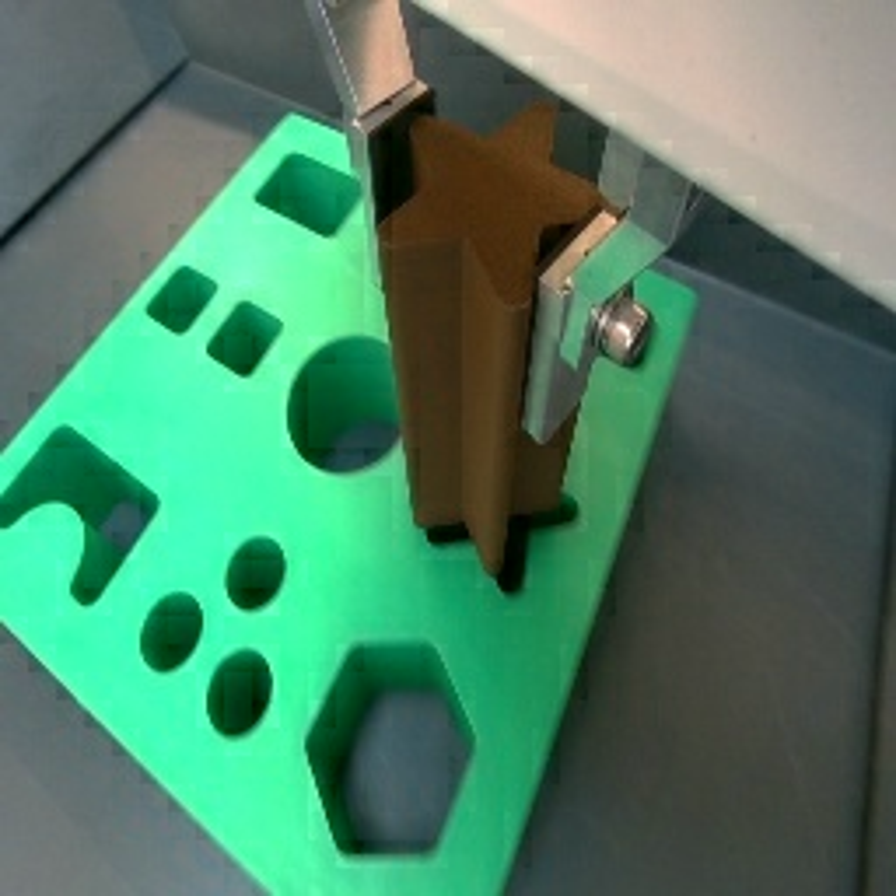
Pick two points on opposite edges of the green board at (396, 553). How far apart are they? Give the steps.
Actual size ≈ 23.1 cm
Edge pixels: (50, 399), (587, 638)
Apparent size = √((587 - 50)² + (638 - 399)²) = 588 px
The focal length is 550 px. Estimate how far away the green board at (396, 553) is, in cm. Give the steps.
Depth = focal length × actual size / apparent size = 550 × 23.1 / 588 = 21.6 cm
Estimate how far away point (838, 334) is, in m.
0.29
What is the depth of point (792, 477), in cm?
25.7
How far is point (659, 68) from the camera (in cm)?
6.8
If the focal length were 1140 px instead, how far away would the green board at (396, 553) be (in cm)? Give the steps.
Depth = focal length × actual size / apparent size = 1140 × 23.1 / 588 = 44.8 cm
